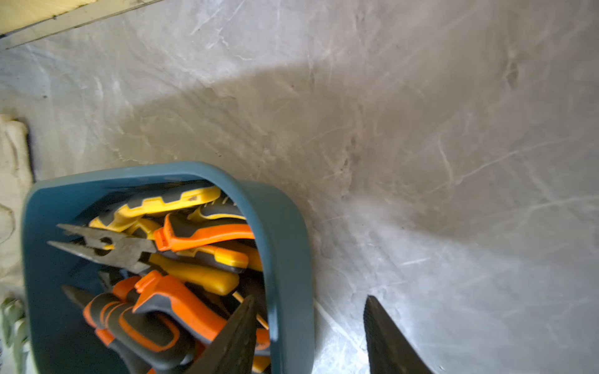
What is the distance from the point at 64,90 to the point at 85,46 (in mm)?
62

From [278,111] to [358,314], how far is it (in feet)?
0.462

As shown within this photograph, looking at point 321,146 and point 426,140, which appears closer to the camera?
point 426,140

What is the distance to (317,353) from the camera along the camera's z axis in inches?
5.83

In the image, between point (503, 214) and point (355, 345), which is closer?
point (503, 214)

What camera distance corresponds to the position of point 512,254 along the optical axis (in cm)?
10.8

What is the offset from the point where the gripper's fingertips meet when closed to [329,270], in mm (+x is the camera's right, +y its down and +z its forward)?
(16, 2, 48)

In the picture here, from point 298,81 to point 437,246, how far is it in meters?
0.131

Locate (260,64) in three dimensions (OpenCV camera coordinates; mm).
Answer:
(-33, -87, 158)

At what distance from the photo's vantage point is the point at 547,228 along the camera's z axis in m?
0.103

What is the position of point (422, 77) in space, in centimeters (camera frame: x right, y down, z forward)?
(6.7, -5.9, 12.0)

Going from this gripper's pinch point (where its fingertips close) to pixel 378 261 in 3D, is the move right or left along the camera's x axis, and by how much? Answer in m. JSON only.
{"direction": "right", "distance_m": 0.045}

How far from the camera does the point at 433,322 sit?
0.122 m

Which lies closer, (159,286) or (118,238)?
(159,286)

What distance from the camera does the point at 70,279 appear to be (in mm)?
184

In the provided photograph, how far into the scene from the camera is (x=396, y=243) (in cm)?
12.7

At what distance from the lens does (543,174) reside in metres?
0.103

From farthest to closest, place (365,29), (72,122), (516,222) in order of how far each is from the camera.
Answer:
(72,122) > (365,29) > (516,222)

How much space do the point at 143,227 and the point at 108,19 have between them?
0.758 ft

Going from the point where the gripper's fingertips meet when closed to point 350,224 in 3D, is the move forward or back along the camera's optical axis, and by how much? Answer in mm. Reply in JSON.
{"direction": "forward", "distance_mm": 42}

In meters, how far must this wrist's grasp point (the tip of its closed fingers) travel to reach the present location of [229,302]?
0.064

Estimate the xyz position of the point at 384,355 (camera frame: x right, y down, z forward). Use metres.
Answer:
(0.026, 0.052, 0.069)

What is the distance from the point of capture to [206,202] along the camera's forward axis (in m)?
0.125

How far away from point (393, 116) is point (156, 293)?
168 millimetres

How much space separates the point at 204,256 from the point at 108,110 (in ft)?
0.714

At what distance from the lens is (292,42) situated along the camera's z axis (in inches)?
5.83

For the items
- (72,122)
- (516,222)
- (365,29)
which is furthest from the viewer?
(72,122)
